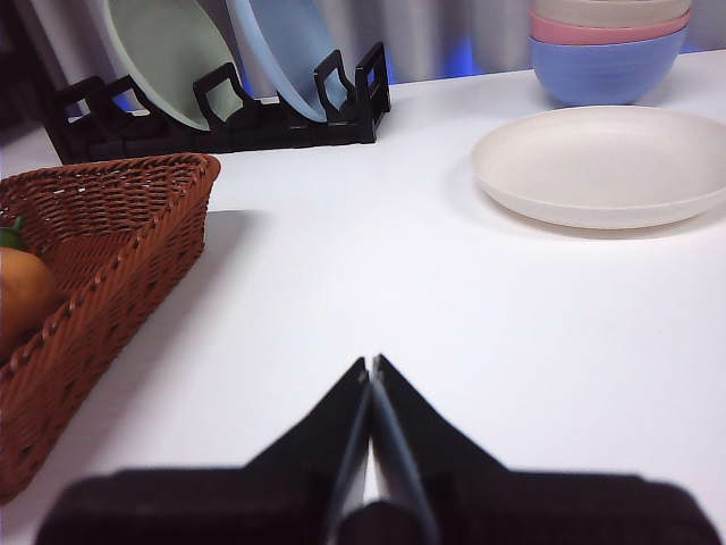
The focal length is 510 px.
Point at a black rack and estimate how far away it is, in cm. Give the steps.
Pixel: (109, 133)
Endpoints: (48, 131), (388, 91)
Apparent size = sqrt((388 - 48)^2 + (131 - 91)^2) = 342 px
True size ≈ 42.6 cm
Depth = focal length * true size / apparent size = 510 * 42.6 / 342 = 63.5 cm
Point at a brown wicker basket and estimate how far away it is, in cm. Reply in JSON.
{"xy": [115, 226], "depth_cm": 43.0}
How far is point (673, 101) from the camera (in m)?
0.54
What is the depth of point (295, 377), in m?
0.28
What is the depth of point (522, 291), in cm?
31.6
